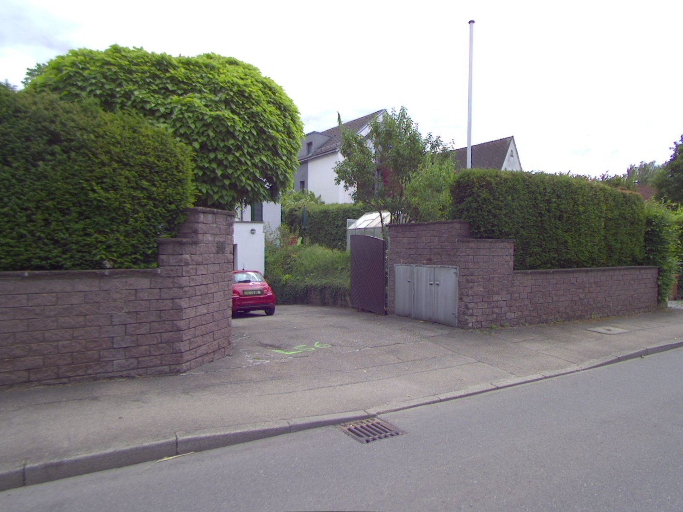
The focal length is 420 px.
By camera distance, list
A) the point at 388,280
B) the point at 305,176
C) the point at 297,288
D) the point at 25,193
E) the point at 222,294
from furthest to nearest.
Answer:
1. the point at 305,176
2. the point at 297,288
3. the point at 388,280
4. the point at 222,294
5. the point at 25,193

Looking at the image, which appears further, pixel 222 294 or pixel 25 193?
pixel 222 294

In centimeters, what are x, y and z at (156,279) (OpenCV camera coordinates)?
(-219, 27, 494)

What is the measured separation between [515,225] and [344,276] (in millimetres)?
5981

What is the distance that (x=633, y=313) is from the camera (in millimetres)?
10389

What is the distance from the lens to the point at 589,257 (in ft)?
35.9

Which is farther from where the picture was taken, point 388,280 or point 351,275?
point 351,275

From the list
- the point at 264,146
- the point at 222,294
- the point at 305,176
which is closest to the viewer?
the point at 222,294

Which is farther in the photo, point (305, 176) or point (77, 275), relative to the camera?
point (305, 176)

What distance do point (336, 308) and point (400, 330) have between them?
153 inches

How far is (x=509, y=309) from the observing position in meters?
8.97

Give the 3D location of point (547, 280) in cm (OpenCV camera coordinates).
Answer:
(463, 54, 952)

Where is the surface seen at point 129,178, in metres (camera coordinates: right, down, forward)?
(-2.55, -0.90, 5.04)

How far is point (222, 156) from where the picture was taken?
6.90m

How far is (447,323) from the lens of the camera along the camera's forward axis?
8216mm

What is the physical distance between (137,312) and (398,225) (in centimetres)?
661

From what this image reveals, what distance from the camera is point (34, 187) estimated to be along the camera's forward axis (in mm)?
4472

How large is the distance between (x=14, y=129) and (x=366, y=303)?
9.08 metres

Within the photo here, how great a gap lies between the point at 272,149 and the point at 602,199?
8.65 meters

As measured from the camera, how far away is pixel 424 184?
32.0ft

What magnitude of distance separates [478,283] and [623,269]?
549 cm

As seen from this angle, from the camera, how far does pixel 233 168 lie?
22.8ft

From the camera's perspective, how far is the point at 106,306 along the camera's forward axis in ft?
15.4
